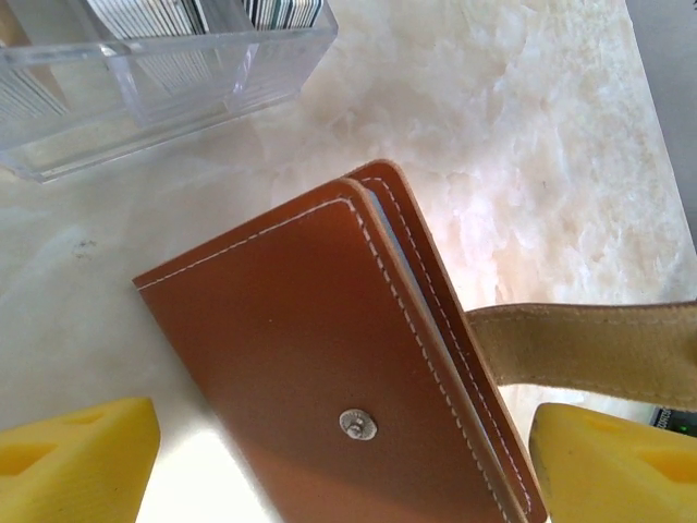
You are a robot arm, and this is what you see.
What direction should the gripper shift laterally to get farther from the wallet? right
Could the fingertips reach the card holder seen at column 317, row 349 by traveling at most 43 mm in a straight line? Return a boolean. True
